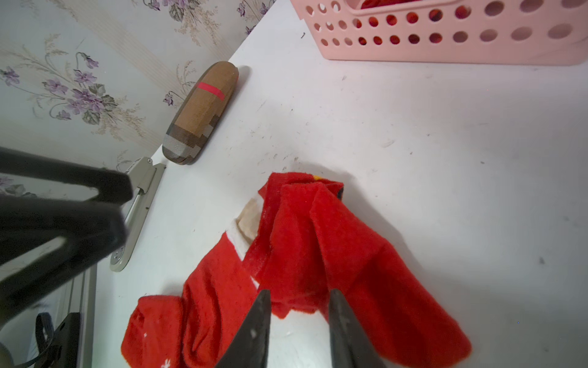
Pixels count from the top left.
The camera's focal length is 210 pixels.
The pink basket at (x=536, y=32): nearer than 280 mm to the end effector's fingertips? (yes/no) yes
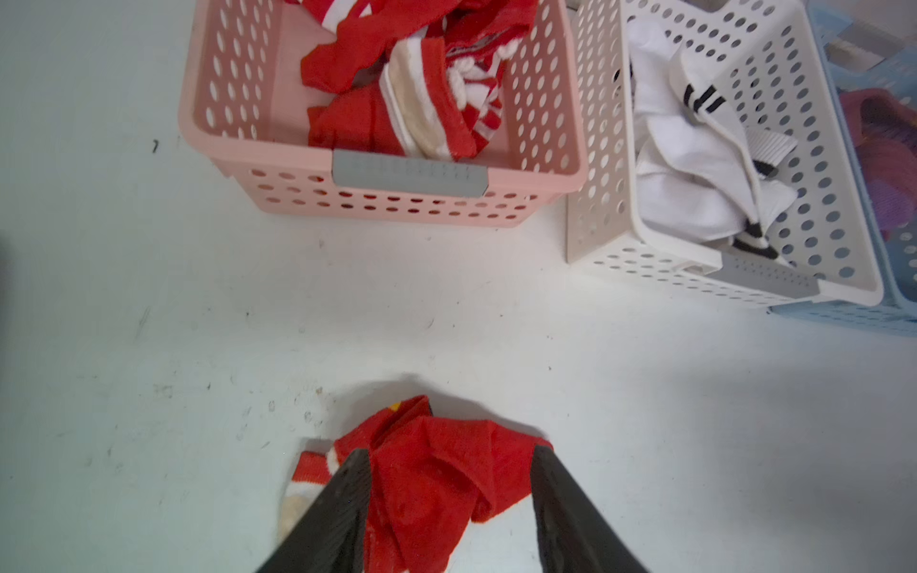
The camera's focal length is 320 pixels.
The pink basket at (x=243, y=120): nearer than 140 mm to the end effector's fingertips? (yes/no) no
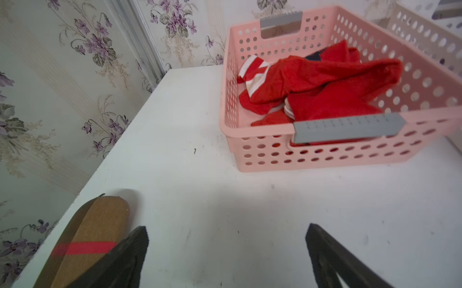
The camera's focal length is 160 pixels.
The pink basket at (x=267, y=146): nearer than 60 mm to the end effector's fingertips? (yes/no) no
